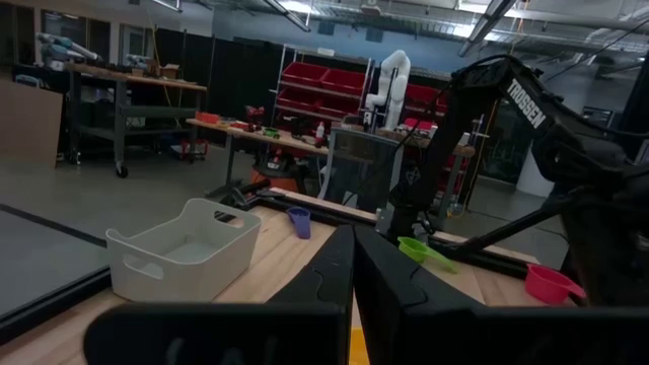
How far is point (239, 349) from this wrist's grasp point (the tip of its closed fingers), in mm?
77

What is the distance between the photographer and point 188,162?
4302 mm

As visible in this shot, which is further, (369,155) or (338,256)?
(369,155)

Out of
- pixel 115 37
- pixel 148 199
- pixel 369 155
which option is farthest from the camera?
pixel 115 37

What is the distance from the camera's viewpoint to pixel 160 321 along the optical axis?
0.111ft

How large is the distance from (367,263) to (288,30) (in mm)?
5069

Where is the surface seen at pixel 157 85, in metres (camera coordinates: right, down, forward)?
(-1.972, -1.167, 3.803)

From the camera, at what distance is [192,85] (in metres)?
3.92

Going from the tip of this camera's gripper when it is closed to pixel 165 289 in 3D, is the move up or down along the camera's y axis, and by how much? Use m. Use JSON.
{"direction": "down", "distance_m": 0.104}

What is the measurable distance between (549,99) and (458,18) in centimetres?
433.5

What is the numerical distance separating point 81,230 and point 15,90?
82.61 inches

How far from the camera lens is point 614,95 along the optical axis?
13.131 ft

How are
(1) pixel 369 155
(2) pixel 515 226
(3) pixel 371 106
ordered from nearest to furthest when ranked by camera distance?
(2) pixel 515 226
(1) pixel 369 155
(3) pixel 371 106

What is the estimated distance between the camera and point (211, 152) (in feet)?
16.57

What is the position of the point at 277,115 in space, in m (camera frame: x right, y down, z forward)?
(-0.537, -0.767, 3.571)

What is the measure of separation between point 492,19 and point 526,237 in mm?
2359

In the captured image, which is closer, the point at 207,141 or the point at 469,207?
the point at 469,207

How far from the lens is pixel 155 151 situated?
442.1 centimetres

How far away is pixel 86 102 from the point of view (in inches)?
134.02

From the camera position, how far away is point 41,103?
323.2cm

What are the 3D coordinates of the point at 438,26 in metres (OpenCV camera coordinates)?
(1.453, -2.064, 4.237)

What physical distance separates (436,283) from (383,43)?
16.028 feet

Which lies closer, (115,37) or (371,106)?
(371,106)

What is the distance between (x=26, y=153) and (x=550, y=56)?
6.09 metres

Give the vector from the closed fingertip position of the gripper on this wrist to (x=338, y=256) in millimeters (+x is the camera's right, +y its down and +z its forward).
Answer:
(-7, -2, -30)

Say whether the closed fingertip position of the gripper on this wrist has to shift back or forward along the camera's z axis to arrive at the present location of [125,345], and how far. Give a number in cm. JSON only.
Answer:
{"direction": "back", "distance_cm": 7.5}

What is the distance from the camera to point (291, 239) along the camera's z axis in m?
0.66
